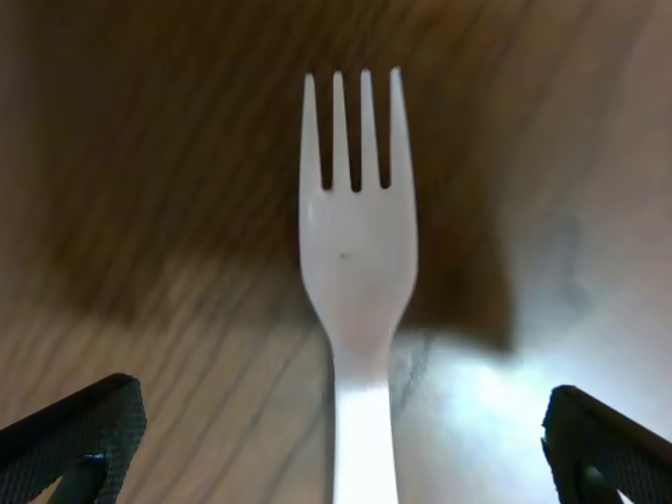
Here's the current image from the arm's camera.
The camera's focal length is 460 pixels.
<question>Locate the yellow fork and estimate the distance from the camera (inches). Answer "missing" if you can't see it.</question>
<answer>missing</answer>
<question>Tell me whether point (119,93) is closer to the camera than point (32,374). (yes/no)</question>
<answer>yes</answer>
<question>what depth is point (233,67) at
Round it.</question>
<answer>~4 in</answer>
